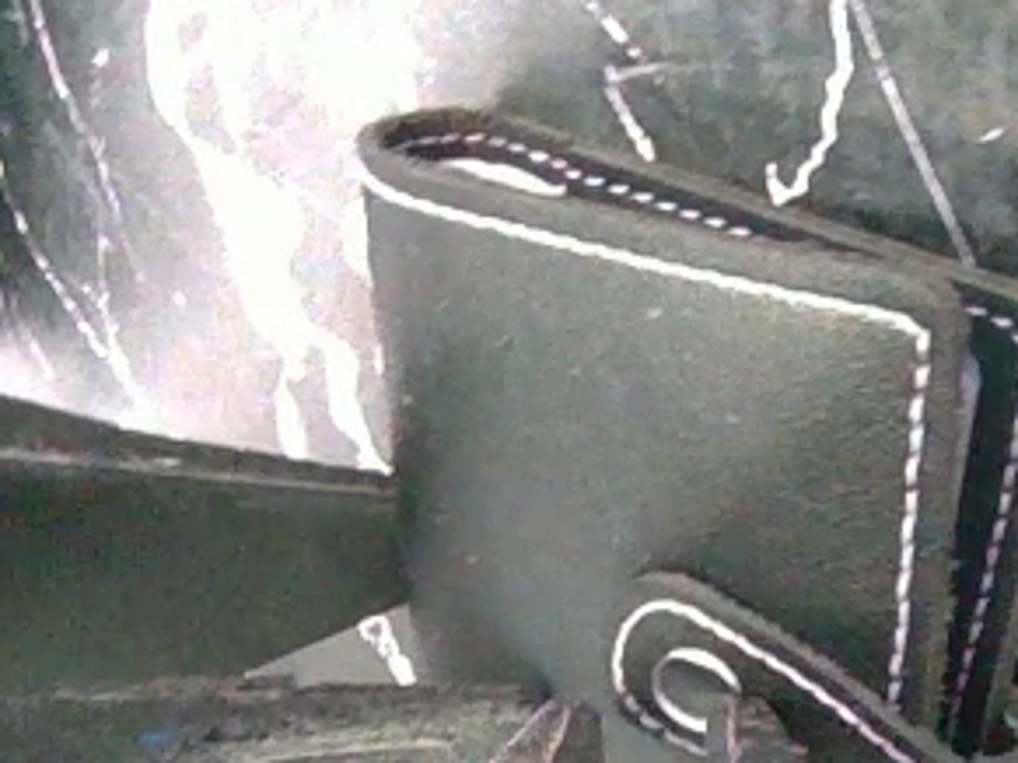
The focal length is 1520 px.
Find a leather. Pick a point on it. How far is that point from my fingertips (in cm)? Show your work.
Where the fingertips would meet: at (643, 728), depth ~ 14.9 cm
Leather: at (736, 407), depth ~ 14.1 cm
Ahead = object depth - fingertip depth = 14.1 - 14.9 = -0.8 cm
Right of the fingertips ~ 0.9 cm
Down from the fingertips ~ -3.1 cm
Total distance = sqrt(ahead**2 + right**2 + down**2) = sqrt((-0.8)**2 + 0.9**2 + (-3.1)**2) = 3.3 cm
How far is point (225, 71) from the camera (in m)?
0.188
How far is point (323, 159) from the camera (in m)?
0.184
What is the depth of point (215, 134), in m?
0.195
